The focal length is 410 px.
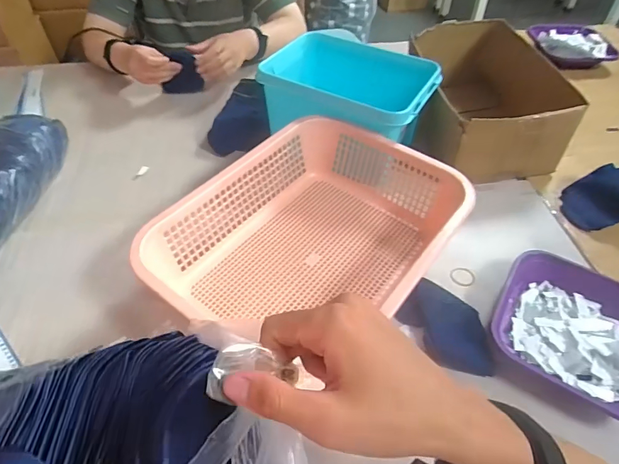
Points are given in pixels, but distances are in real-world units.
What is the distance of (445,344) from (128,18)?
1.144 meters

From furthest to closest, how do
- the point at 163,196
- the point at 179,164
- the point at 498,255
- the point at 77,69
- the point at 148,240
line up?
the point at 77,69, the point at 179,164, the point at 163,196, the point at 498,255, the point at 148,240

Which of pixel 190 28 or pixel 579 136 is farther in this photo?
pixel 190 28

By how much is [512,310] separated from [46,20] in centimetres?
262.7

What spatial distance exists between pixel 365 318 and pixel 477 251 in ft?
1.421

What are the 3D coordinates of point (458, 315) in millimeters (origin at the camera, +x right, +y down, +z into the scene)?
(192, 108, 532)

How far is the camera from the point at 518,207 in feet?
2.231

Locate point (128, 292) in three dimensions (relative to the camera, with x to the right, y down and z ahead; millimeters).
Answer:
(-246, 82, 559)

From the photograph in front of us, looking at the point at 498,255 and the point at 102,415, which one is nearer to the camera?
the point at 102,415

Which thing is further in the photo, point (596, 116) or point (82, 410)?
point (596, 116)

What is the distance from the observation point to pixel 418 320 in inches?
21.08

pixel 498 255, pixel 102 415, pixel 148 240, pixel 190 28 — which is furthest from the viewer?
pixel 190 28

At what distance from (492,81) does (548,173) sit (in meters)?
0.243

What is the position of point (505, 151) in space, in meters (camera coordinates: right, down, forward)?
(0.324, -0.133, 0.684)

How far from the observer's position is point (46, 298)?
1.808 ft

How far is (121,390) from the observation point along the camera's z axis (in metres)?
0.350

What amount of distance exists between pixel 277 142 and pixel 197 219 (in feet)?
0.582

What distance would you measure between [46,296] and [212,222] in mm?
240

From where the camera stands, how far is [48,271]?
1.899ft

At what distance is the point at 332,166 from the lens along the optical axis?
2.311 feet

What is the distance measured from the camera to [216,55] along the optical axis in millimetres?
846

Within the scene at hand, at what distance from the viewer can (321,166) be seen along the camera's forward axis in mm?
705

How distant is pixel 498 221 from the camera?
654mm
